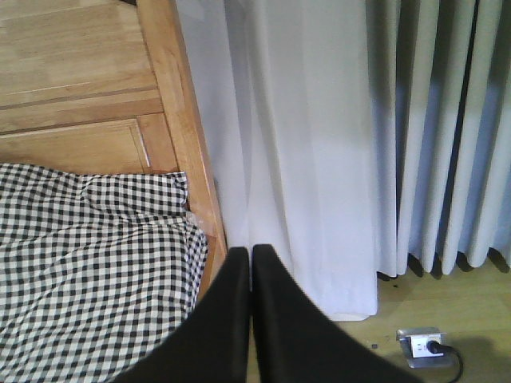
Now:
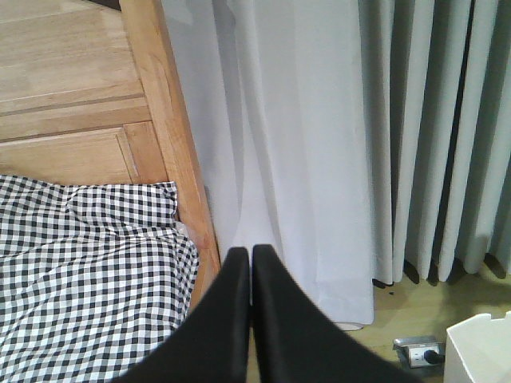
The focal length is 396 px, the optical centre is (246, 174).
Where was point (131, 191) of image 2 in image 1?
[143, 181]
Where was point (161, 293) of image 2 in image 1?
[172, 276]
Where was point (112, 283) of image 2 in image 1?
[125, 267]
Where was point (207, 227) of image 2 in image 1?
[215, 217]
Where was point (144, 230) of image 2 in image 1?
[156, 218]
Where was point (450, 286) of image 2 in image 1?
[454, 279]
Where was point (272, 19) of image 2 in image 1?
[282, 14]
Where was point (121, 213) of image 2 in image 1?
[134, 201]
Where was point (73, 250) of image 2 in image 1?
[88, 235]
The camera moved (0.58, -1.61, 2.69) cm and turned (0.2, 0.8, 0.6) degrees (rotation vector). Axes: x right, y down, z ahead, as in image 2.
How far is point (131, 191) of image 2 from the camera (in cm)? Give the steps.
Same point in image 1: (143, 181)
Lens distortion: small
Without the rotation = (143, 181) rotated by (-0.2, -0.8, -0.6) degrees = (137, 184)
Parallax in y = 184 - 191 = -7 px, too small to triangulate
Depth by eye ≈ 88.5 cm
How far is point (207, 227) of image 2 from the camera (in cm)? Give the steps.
Same point in image 1: (215, 217)
Lens distortion: small
Without the rotation = (215, 217) rotated by (-0.2, -0.8, -0.6) degrees = (210, 219)
Parallax in y = 219 - 227 = -8 px, too small to triangulate
Depth by eye ≈ 96.8 cm
